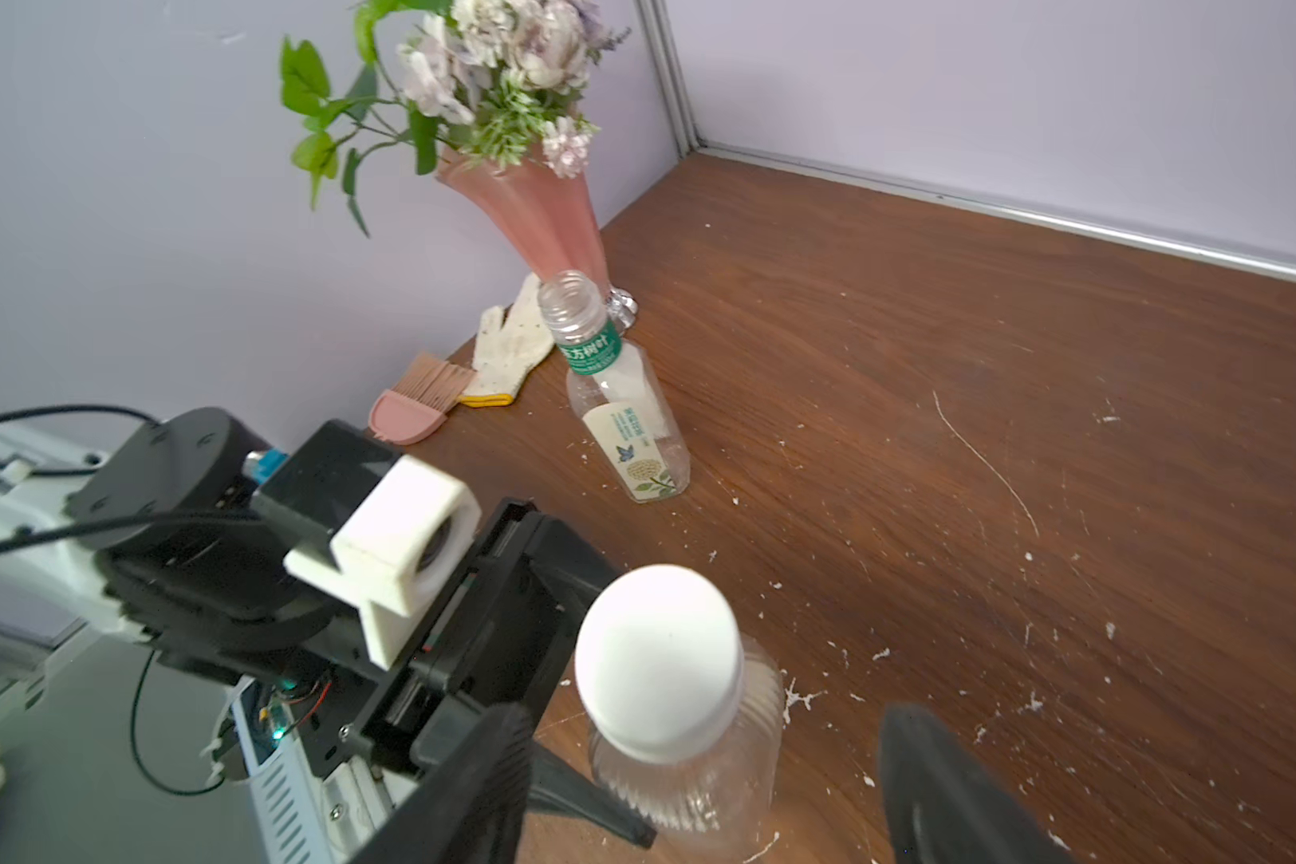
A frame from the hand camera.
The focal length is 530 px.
**Question:** Reading the image from its top edge downward, does the labelled bottle at pixel (620, 408) come before the small round white plastic cap at pixel (657, 647)?
**Answer:** Yes

**Question:** Would the small round white plastic cap at pixel (657, 647) need a longer hook than the labelled bottle at pixel (620, 408) to pull it in to the camera?
**Answer:** No

**Question:** Were both items moved onto the same ray from the camera without changing their distances, which would be the occluder, the small round white plastic cap at pixel (657, 647) or the labelled bottle at pixel (620, 408)?
**Answer:** The small round white plastic cap

